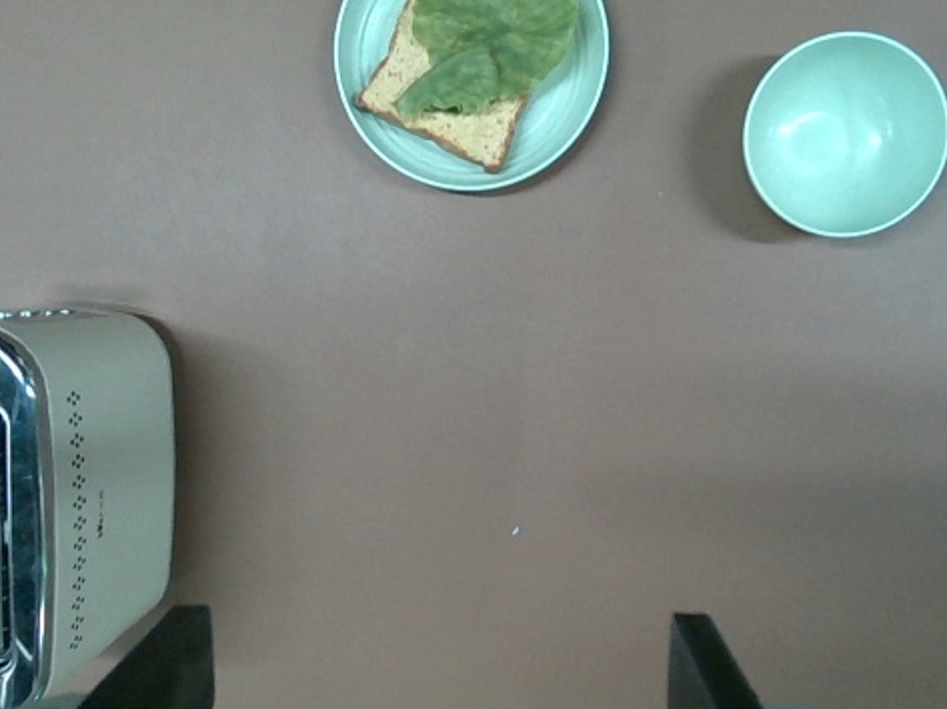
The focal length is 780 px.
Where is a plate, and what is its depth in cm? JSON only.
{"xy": [567, 97], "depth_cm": 56.8}
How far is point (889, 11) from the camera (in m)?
0.556
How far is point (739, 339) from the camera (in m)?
0.586
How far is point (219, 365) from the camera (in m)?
0.616
